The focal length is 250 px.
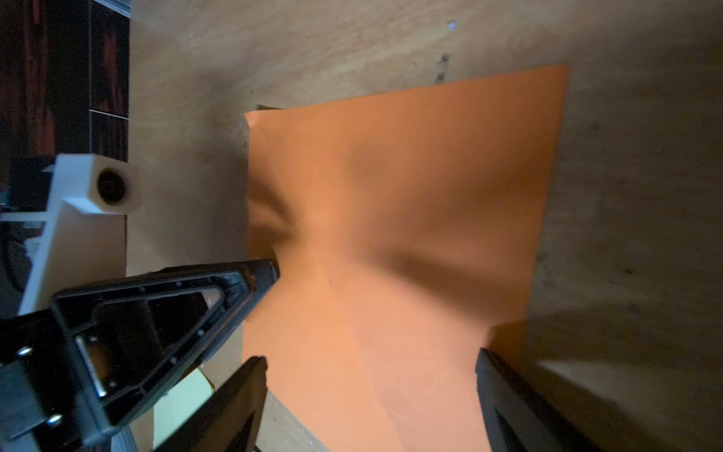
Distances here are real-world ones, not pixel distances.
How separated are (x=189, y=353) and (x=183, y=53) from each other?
0.308 meters

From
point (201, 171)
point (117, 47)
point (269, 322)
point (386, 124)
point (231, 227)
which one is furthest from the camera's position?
point (117, 47)

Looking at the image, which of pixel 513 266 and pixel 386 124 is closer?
pixel 513 266

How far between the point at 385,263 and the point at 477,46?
91mm

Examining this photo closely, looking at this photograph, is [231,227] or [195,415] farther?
[231,227]

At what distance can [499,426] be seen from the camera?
3.26 inches

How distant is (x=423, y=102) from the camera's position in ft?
0.358

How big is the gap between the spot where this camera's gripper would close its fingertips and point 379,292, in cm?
3.6

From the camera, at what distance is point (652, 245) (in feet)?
0.230

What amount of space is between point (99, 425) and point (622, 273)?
0.662 feet

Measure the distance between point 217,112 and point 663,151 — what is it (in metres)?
0.280

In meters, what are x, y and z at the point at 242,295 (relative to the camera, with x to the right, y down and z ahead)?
(-0.066, 0.035, 0.135)

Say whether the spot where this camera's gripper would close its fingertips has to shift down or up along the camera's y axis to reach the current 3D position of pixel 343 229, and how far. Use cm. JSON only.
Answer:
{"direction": "up", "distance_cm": 4.8}

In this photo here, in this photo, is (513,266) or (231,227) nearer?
(513,266)

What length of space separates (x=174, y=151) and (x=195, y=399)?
0.879 feet

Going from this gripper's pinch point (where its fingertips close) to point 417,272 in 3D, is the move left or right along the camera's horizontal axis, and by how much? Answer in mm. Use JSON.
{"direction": "right", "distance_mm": 22}

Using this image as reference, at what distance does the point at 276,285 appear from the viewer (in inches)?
6.97

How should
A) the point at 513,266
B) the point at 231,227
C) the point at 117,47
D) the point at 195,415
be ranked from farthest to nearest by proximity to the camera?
the point at 117,47
the point at 231,227
the point at 513,266
the point at 195,415

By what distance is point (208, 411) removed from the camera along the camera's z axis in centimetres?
7.3

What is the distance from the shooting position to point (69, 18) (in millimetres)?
439

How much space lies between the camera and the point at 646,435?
71 millimetres

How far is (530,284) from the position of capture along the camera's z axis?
0.287 feet

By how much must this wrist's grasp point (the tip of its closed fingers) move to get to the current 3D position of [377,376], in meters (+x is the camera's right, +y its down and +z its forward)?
(0.005, 0.021, 0.031)

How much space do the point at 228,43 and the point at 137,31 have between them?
34.3 centimetres

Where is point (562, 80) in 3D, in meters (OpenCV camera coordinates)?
(0.063, -0.043, 0.081)

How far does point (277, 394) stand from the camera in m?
0.181

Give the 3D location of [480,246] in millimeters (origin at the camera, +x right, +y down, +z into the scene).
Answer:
(44, 8, 97)
